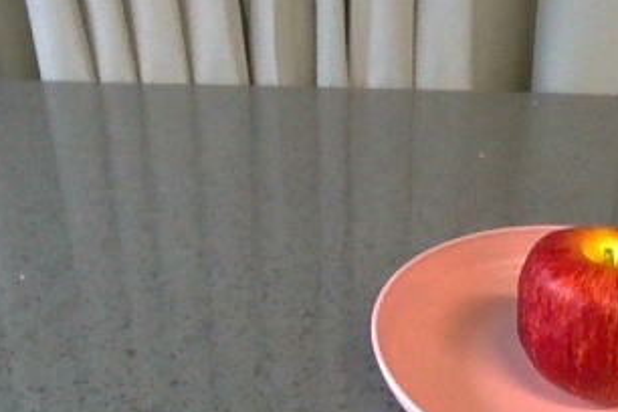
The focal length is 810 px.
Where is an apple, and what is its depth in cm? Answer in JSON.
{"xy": [602, 289], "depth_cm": 30.6}
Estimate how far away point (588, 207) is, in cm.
52.2
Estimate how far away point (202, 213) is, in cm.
49.9
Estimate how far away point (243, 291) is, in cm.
41.9
